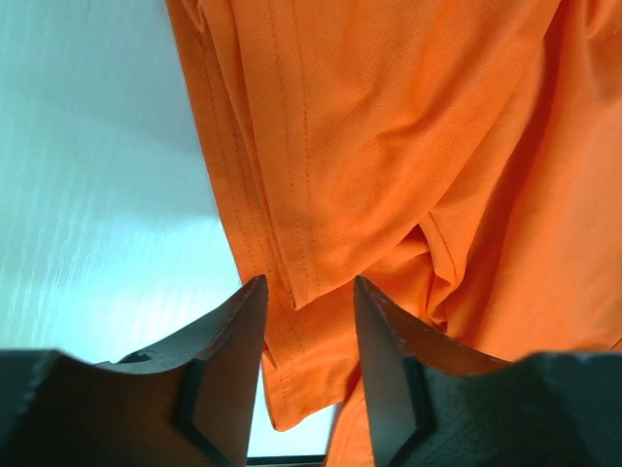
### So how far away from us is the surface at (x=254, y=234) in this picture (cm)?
approx. 17 centimeters

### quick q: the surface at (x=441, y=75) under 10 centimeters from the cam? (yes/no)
no

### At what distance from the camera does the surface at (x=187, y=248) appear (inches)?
approx. 7 inches

